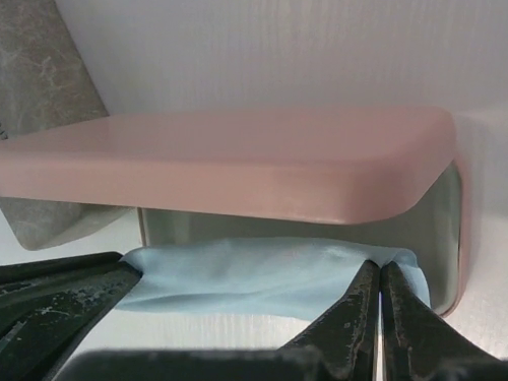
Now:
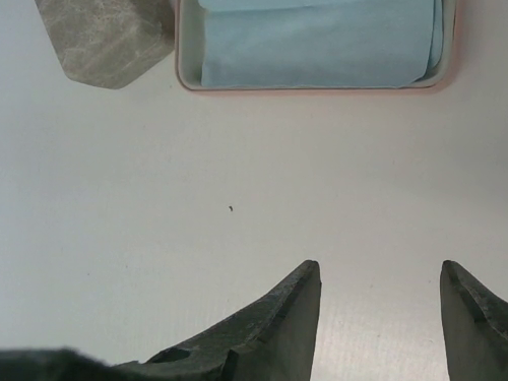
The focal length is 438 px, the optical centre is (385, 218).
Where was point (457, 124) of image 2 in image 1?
hidden
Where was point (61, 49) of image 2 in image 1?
[12, 220]
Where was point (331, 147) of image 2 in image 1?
hidden
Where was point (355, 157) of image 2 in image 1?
hidden
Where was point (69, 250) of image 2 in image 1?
out of view
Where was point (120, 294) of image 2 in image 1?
out of view
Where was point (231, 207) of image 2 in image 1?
hidden
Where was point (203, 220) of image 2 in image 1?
out of view
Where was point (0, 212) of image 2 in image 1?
out of view
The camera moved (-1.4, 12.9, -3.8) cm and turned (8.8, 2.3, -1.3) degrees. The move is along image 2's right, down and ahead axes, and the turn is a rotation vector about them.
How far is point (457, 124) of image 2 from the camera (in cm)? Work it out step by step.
Same point in image 1: hidden, so can't triangulate
Depth: about 21.4 cm
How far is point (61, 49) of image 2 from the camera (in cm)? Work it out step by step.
Same point in image 1: (12, 220)
Lens distortion: too large to triangulate
Depth: about 25.3 cm
